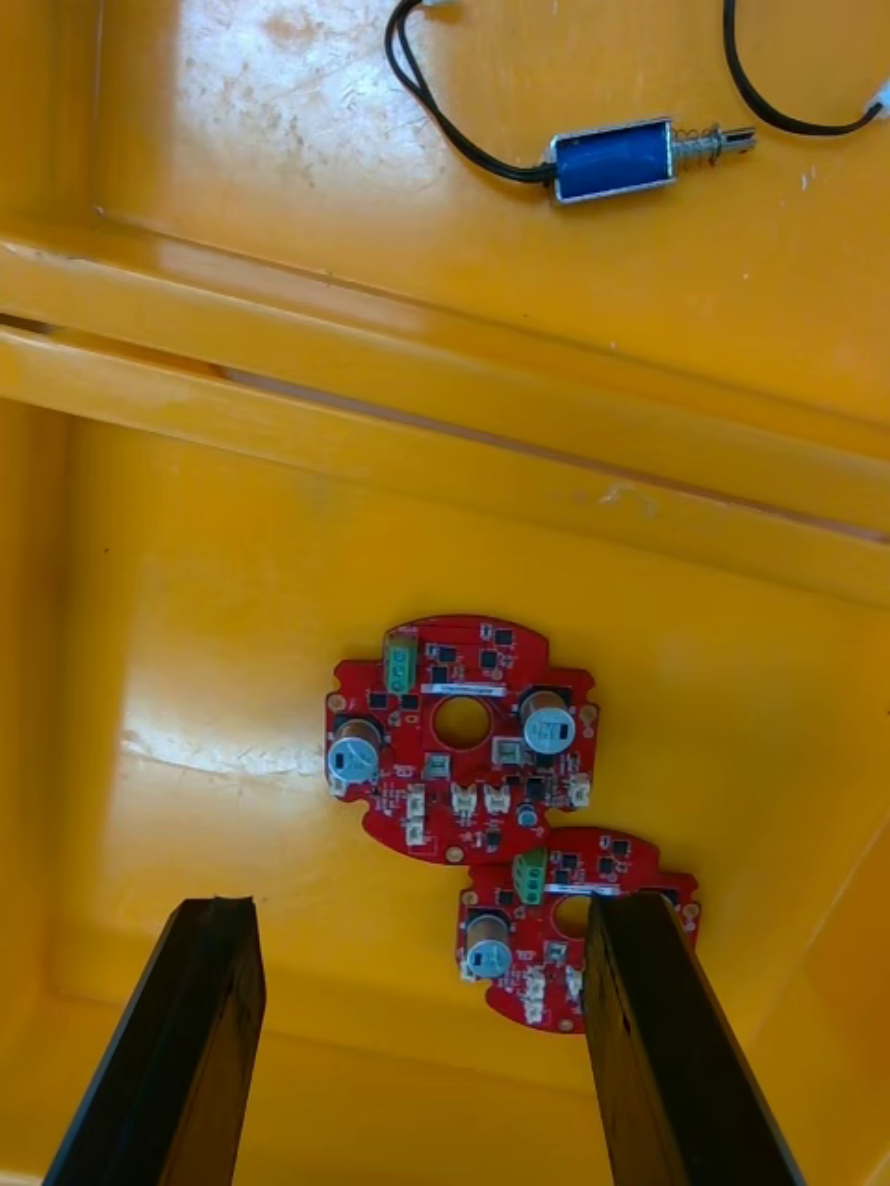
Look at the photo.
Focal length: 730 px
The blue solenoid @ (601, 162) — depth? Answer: Estimated at 7.0 inches.
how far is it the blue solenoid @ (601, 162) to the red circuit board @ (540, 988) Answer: It comes to 11.1 inches.
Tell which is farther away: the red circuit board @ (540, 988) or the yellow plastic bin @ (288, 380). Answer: It's the red circuit board.
